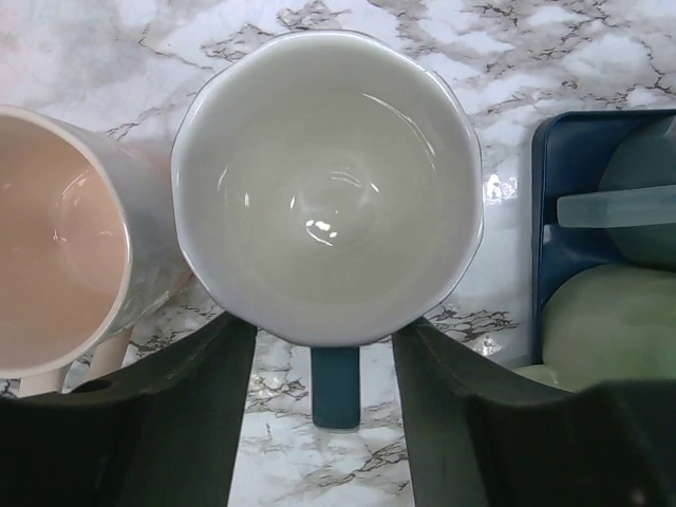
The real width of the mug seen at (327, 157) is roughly 8.2cm.
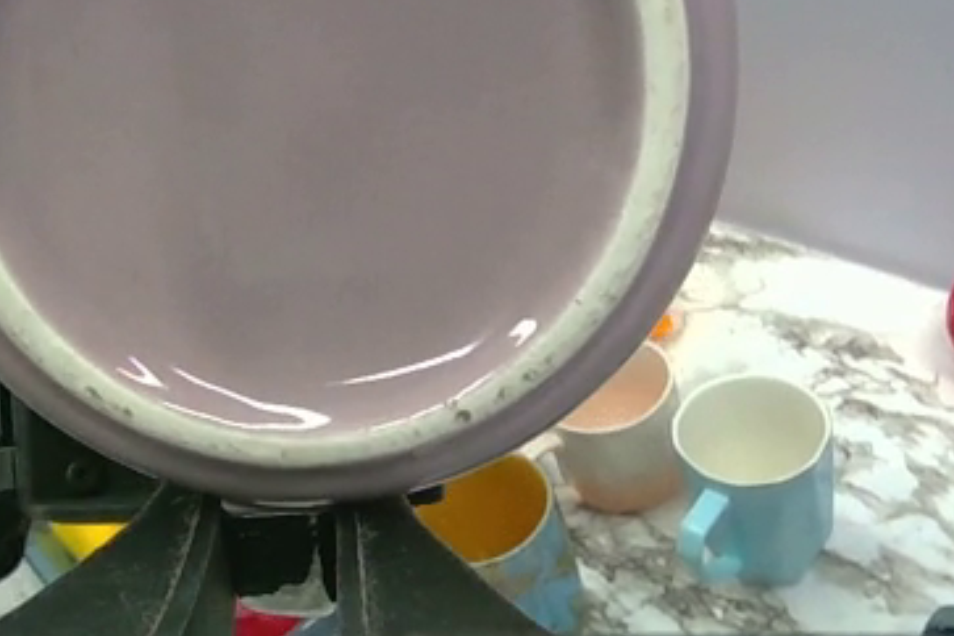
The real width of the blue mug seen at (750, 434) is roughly 7.6cm.
